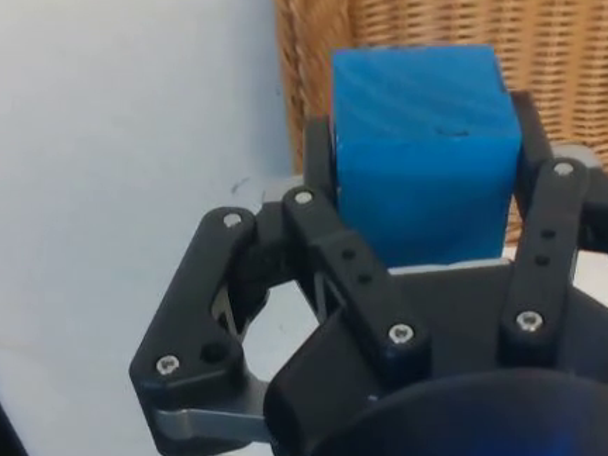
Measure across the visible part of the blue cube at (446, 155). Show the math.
Real size ~ 4.1 cm
Edges: (335, 159), (518, 153)
Size in the image = sqrt((518 - 335)**2 + (159 - 153)**2) = 183 px
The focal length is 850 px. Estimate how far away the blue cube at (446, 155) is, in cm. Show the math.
Depth = focal length * real size / size in the image = 850 * 4.1 / 183 = 19.0 cm
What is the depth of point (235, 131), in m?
0.501
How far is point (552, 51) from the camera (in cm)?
44.0
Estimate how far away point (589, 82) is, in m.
0.451
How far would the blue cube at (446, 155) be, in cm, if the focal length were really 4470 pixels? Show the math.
Depth = focal length * real size / size in the image = 4470 * 4.1 / 183 = 100.1 cm
